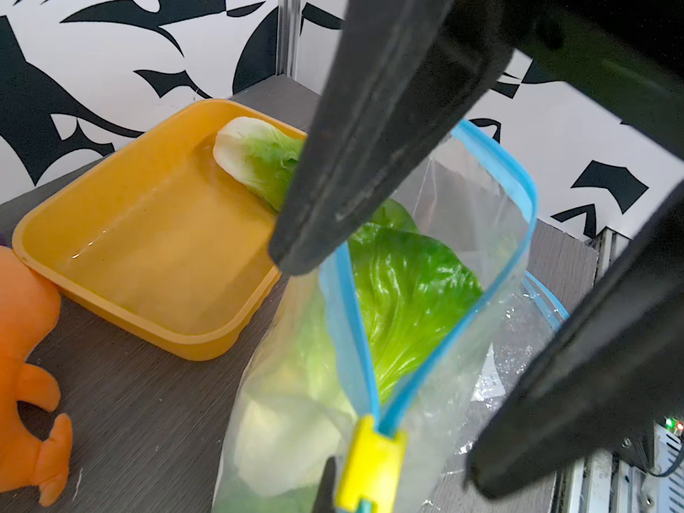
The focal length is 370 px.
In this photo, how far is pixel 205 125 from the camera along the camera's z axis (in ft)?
1.865

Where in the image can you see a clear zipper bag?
(279, 409)

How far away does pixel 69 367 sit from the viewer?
1.195 feet

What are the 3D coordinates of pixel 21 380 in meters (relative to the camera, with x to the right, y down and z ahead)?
(-0.270, 0.098, 0.313)

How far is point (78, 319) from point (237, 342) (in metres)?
0.167

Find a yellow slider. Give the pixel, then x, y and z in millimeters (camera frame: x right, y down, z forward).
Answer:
[368, 469], at (6, 43, 80)

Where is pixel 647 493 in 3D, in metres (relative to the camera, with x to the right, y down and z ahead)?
(0.325, 0.237, 0.390)

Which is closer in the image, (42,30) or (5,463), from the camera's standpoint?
(5,463)

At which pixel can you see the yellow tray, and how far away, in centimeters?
[144,247], 45.7 centimeters

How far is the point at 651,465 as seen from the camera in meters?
0.405

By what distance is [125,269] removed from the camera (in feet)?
1.419

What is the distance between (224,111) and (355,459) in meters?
0.578

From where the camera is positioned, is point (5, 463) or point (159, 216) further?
point (159, 216)

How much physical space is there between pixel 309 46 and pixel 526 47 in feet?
2.600

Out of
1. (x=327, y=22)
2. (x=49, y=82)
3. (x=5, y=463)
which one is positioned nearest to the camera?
(x=5, y=463)

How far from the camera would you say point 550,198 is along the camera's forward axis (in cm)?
70.6

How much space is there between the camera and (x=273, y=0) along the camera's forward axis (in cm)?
73.1

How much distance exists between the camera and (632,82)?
0.251 ft

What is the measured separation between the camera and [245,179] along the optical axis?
49.7cm

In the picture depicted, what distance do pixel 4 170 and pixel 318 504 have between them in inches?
23.01
